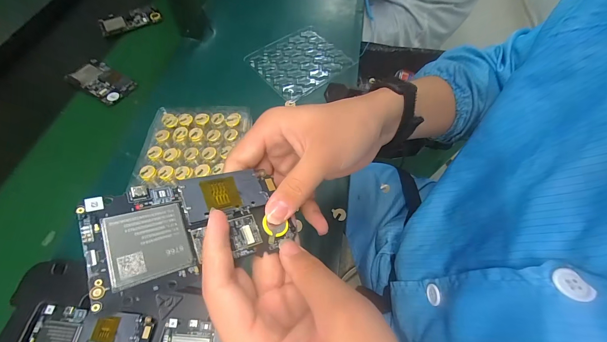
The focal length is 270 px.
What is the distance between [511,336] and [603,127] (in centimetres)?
15.1

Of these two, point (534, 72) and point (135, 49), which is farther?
point (135, 49)

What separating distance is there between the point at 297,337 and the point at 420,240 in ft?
0.759

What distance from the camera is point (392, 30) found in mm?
836

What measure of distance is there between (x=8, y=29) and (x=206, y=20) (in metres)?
0.909

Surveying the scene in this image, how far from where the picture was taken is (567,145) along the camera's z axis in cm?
19.5

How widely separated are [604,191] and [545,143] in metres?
0.061

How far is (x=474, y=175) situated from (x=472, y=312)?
0.136 meters

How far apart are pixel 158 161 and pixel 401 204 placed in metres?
0.422

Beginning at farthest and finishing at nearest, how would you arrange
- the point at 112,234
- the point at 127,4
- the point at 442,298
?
the point at 127,4, the point at 442,298, the point at 112,234

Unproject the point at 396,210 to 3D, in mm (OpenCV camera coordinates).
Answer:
(176, 75, 516)

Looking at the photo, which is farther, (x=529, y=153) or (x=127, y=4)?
(x=127, y=4)

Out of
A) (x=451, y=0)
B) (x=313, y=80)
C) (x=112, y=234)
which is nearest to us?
(x=112, y=234)

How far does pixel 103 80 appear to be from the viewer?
491 mm

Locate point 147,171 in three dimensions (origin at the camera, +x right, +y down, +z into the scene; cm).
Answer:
(-20.9, 0.1, 36.3)

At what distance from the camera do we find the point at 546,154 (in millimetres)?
209

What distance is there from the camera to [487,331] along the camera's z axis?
200 millimetres

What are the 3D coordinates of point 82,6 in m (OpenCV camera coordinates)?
(-0.449, -0.333, 0.548)

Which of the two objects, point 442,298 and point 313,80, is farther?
point 313,80

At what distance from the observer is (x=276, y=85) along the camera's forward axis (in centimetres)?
48.8

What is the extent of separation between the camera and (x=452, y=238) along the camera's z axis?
28.6 cm

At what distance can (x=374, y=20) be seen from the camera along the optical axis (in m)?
0.804

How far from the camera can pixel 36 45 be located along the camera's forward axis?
506mm
